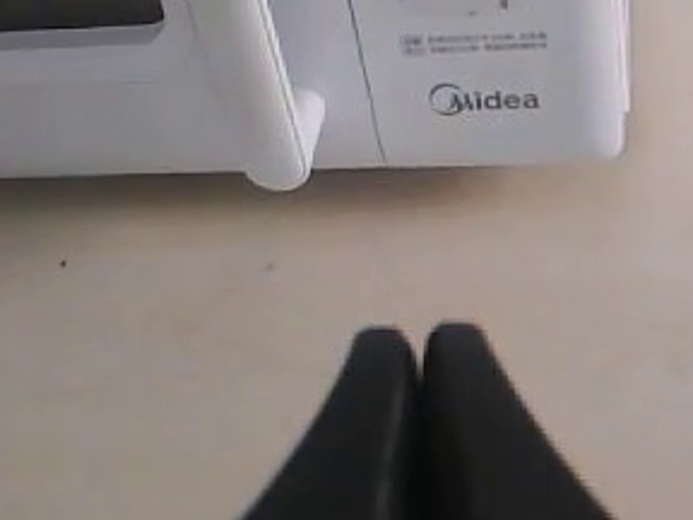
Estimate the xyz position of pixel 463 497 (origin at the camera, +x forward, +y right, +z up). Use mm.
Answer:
(89, 9, -17)

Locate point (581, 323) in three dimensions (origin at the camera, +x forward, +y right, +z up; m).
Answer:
(0.349, 0.069, -0.019)

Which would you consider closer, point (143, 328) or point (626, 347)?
point (626, 347)

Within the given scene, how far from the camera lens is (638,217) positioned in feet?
1.232

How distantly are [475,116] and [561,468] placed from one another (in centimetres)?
29.0

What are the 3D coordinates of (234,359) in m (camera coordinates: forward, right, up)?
(0.368, -0.033, -0.029)

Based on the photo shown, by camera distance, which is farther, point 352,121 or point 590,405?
point 352,121

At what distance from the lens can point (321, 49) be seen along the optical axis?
14.47 inches

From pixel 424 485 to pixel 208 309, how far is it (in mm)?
290

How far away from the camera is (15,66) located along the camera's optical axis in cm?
38.8

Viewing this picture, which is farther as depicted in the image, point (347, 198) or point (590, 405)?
point (347, 198)

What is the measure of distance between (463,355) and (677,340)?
24.1 cm

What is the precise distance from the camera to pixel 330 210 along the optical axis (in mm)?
410

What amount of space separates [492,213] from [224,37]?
11.2cm

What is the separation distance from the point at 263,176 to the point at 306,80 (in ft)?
0.118

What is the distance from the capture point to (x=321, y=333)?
368 millimetres

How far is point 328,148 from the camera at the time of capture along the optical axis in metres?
0.396

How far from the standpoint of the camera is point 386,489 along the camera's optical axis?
8.9cm

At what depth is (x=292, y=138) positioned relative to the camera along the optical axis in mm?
358

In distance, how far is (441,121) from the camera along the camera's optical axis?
1.233 ft
